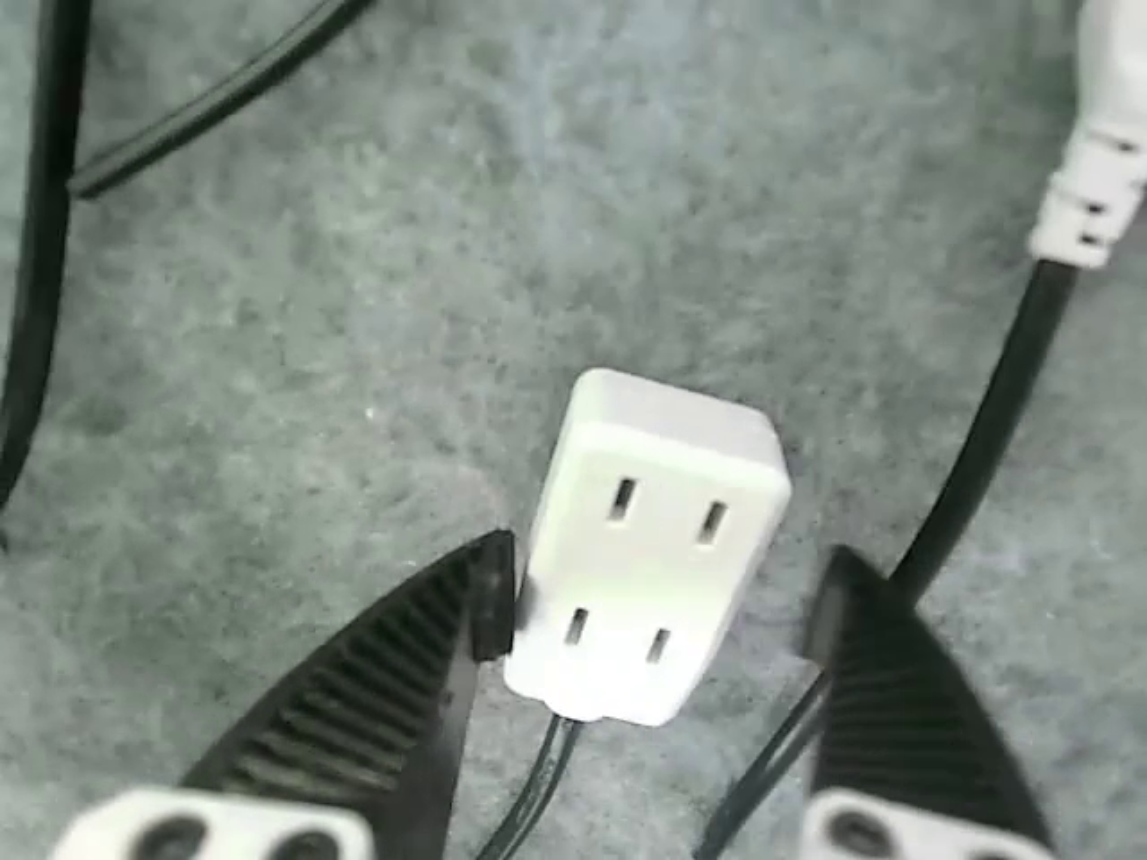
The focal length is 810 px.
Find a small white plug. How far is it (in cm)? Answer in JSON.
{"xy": [667, 491], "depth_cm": 11.0}
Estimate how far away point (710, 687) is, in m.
0.158
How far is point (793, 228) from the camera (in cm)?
11.7
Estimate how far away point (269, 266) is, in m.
0.123
